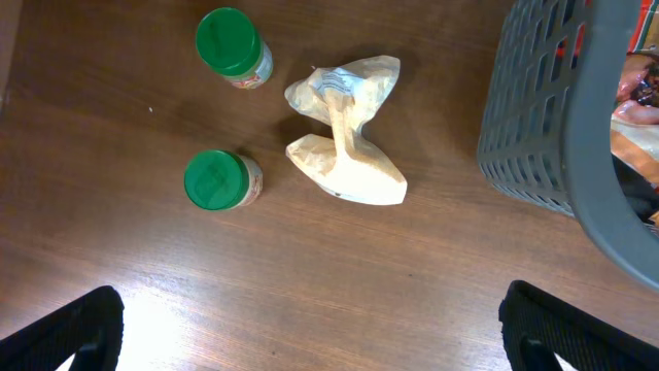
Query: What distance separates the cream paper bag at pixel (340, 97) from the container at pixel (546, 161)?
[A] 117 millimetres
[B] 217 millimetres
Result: B
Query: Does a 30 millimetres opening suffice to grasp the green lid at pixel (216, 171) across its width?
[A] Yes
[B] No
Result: B
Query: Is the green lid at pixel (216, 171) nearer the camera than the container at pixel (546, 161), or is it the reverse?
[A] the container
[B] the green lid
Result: A
